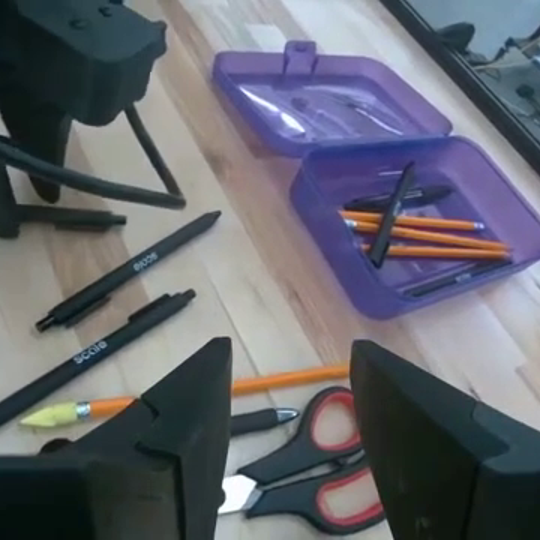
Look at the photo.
[request] Along the tool's pointing axis, how far past the tip is the red-handled scissors located at 314,452, in meters? Format: JSON
[reply] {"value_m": 0.118}
[request] how much do i slide the jaws over and up or down so they're lined up on the red-handled scissors located at 314,452
(in meters) Format: JSON Positive means right and down.
[reply] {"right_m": 0.024, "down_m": 0.127}
[request] tcp to the pen located at 74,219 along the approach axis, how far
(in meters) Format: JSON
[reply] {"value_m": 0.197}
[request] Do I correct left or right to get aligned with the pen located at 74,219? Format: JSON
[reply] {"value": "left"}
[request] how far in front of the tool tip is the orange pencil located at 282,380, along the approach
(in meters) Format: JSON
[reply] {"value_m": 0.151}
